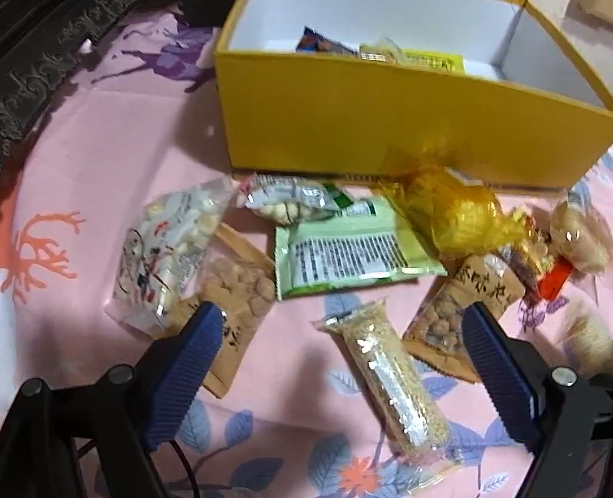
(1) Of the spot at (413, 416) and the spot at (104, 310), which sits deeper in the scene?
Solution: The spot at (104, 310), it's more distant.
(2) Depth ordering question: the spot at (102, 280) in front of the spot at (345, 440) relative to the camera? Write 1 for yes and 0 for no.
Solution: 0
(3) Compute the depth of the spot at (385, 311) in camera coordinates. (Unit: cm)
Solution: Around 23.3 centimeters.
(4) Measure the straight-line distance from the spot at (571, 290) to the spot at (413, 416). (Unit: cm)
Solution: The distance is about 19.0 centimeters.
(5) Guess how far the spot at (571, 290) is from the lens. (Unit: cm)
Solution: 24.0 centimeters, roughly.
